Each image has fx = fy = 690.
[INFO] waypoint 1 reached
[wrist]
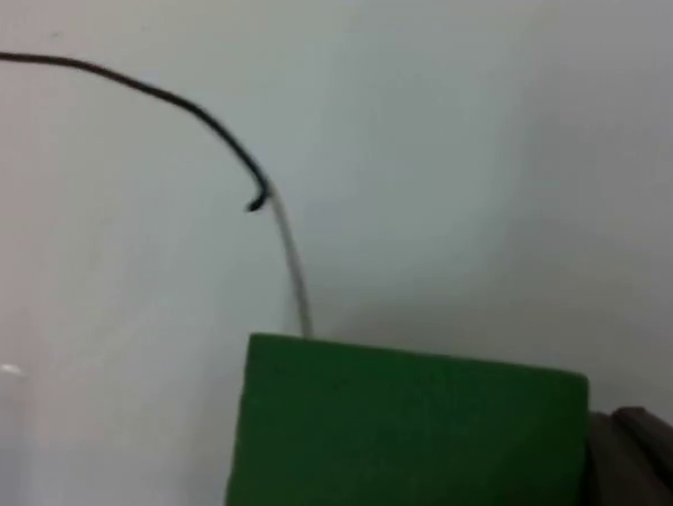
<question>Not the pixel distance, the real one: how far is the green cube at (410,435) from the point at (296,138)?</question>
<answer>Measured point to point, the green cube at (410,435) and the point at (296,138) are 9.3 cm apart.</answer>
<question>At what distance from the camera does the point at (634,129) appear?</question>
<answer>The z-distance from the camera to the point at (634,129) is 16.1 cm.</answer>
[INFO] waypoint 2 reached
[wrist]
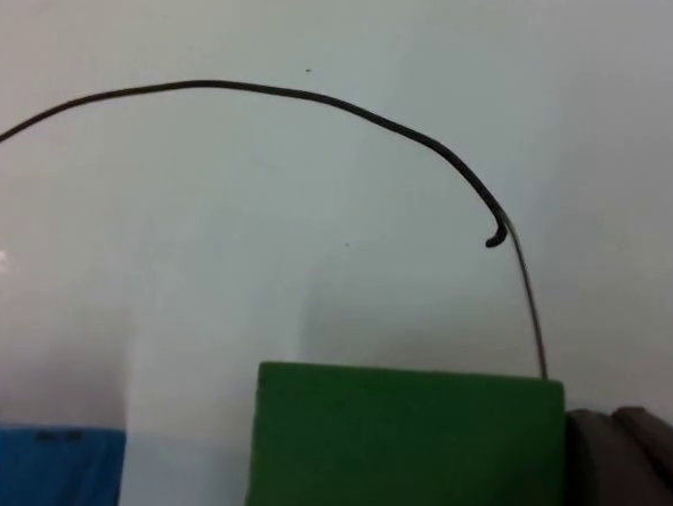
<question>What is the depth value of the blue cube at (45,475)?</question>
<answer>The camera is separated from the blue cube at (45,475) by 13.6 cm.</answer>
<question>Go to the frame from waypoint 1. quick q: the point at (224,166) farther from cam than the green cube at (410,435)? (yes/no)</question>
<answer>Yes</answer>
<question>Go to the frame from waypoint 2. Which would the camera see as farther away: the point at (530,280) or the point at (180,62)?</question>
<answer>Of the point at (530,280) and the point at (180,62), the camera is farther from the point at (180,62).</answer>
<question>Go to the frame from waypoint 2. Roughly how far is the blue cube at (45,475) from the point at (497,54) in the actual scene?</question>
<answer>Taking depth into account, the blue cube at (45,475) and the point at (497,54) are 14.7 cm apart.</answer>
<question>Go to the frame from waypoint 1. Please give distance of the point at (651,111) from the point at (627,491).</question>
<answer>The distance separating the point at (651,111) and the point at (627,491) is roughly 10.4 cm.</answer>
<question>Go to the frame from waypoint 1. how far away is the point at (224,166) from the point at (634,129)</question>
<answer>The point at (634,129) and the point at (224,166) are 9.6 cm apart.</answer>
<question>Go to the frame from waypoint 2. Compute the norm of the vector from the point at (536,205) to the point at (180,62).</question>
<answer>The point at (180,62) lies at a distance from the point at (536,205) of about 10.5 cm.</answer>
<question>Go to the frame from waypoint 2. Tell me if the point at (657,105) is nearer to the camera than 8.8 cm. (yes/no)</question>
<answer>No</answer>
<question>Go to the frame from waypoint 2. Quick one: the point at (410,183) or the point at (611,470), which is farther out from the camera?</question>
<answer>In terms of distance to the camera, between the point at (611,470) and the point at (410,183) the larger belongs to the point at (410,183).</answer>
